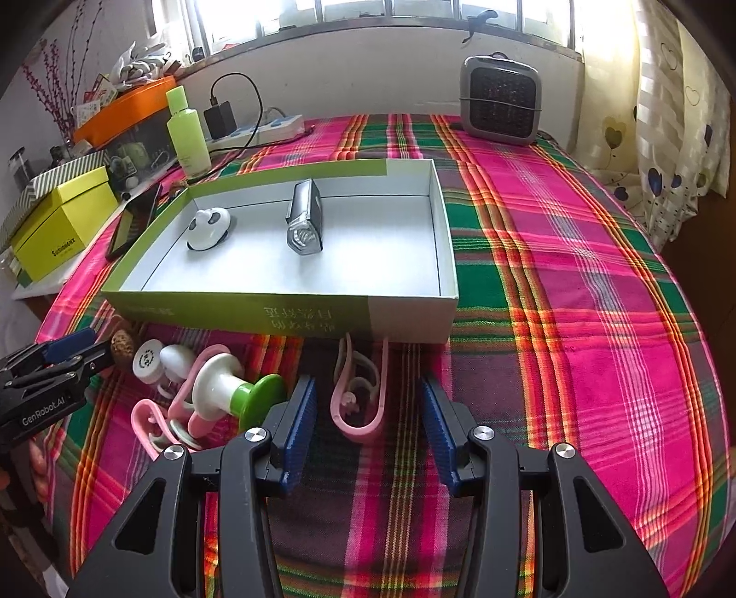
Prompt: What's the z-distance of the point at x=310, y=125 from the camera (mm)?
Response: about 437 mm

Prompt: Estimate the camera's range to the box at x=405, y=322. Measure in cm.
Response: about 12.5 cm

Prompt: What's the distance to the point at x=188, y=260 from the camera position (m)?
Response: about 0.203 m

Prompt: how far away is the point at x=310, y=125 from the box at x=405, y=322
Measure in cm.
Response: about 46.6 cm

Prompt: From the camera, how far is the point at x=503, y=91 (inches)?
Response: about 10.8 in

